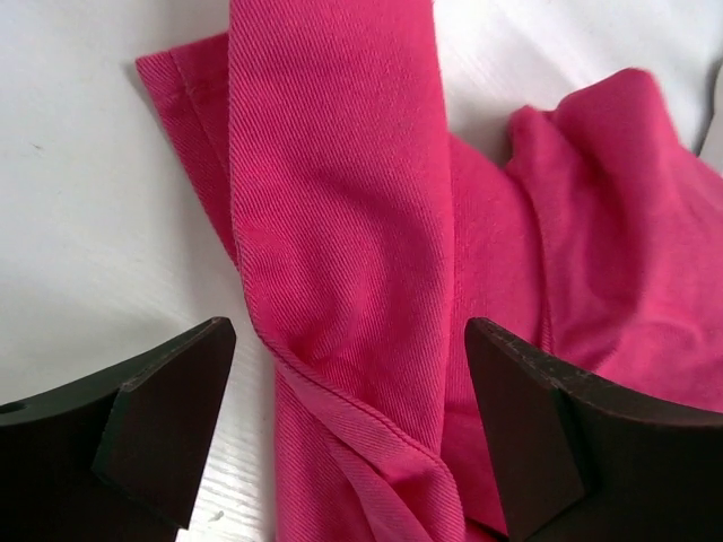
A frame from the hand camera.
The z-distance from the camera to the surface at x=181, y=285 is 6.8 in.
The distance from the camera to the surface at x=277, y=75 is 5.7 in.
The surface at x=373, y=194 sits 6.4 in from the camera.
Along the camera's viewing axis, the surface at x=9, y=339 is 5.9 in out.
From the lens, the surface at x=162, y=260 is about 6.6 in away.
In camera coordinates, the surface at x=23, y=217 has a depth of 5.8 in.
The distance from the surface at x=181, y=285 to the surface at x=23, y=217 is 2.2 in.
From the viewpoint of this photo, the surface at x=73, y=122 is 6.0 in away.
